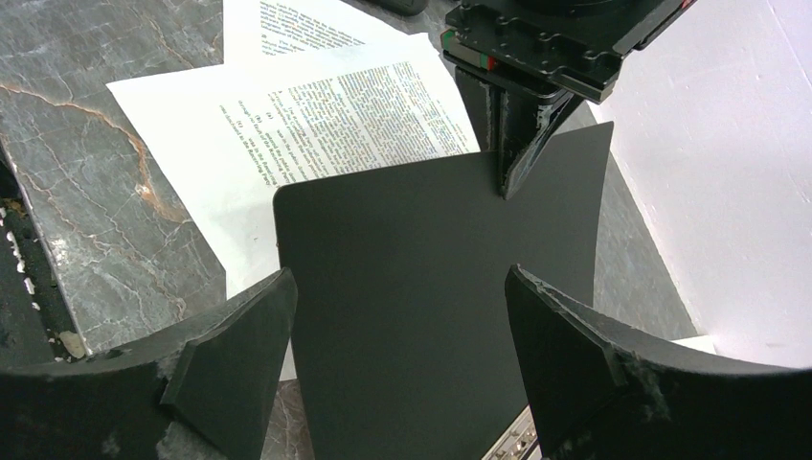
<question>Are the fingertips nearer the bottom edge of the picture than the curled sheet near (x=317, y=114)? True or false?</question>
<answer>True.</answer>
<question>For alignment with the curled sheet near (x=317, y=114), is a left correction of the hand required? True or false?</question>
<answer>True.</answer>
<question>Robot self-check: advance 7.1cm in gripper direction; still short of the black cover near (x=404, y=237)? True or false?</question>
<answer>False.</answer>
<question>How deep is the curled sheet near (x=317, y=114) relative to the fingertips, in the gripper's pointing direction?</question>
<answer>About 16.4cm.</answer>
